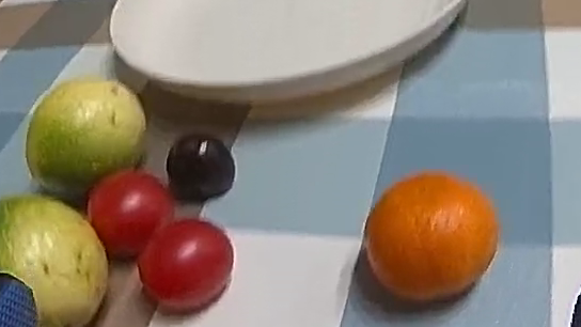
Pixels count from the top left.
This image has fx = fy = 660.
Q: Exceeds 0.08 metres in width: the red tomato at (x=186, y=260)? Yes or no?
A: no
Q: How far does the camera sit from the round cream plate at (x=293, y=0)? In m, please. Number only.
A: 0.366
